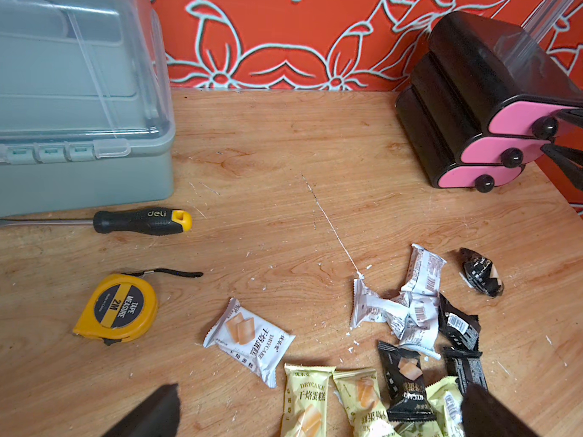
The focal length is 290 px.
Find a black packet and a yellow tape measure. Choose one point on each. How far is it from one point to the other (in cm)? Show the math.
Black packet: at (479, 273), depth ≈ 42.2 cm
Yellow tape measure: at (117, 308), depth ≈ 27.7 cm
Offset across the image ≈ 43.1 cm
Depth offset = 42.2 − 27.7 = 14.5 cm
Distance = √(offset across the image² + depth offset²) = √(43.1² + 14.5²) = 45.5 cm
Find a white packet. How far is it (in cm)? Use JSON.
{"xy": [248, 339], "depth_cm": 29.6}
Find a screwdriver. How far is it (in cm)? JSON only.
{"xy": [142, 221], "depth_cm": 32.2}
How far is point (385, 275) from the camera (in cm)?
39.9
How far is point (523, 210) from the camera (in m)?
0.554
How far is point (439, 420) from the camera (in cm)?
30.5
